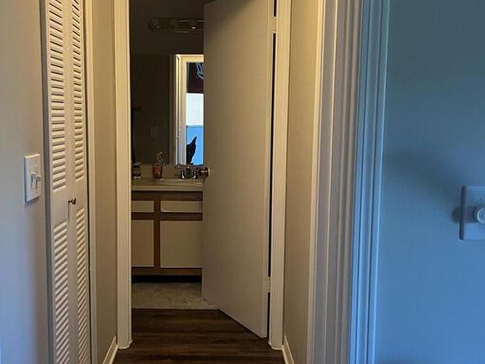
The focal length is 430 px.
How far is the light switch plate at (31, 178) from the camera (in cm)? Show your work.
Endpoints: (32, 154), (33, 200)
True size ≈ 13.0 cm
Apparent size = √((33 - 32)² + (200 - 154)²) = 46 px
Depth = focal length × true size / apparent size = 430 × 13.0 / 46 = 121.5 cm
